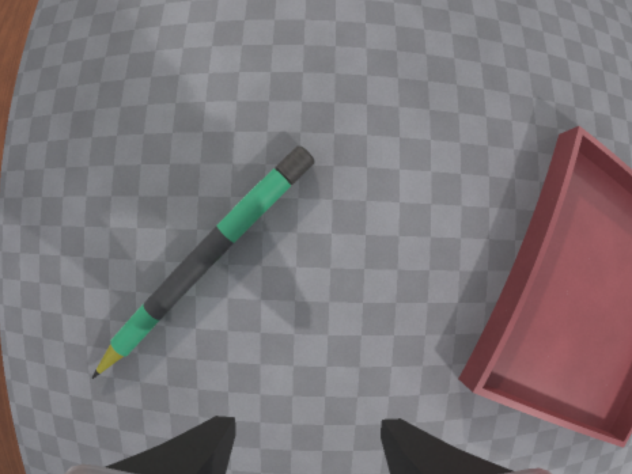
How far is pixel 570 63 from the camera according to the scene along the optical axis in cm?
16.4

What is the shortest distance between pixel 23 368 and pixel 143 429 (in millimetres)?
76

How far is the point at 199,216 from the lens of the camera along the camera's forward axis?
0.158 metres

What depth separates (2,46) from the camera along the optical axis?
100.6 centimetres

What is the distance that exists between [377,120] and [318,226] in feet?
0.174

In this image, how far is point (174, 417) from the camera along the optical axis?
157mm

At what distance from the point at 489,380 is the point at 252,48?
0.619ft

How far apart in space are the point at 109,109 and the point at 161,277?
0.085 m

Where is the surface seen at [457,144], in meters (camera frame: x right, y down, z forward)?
(0.064, -0.041, 0.161)

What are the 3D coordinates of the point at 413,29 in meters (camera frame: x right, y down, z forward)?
(0.047, -0.100, 0.162)

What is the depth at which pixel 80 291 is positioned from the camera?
157 millimetres

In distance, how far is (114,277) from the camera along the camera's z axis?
157 millimetres

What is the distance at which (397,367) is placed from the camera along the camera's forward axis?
0.160 m

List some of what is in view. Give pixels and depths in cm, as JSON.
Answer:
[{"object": "pen", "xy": [207, 254], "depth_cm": 14.8}, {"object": "tray", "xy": [587, 298], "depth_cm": 15.9}]

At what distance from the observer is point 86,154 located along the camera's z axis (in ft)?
0.516
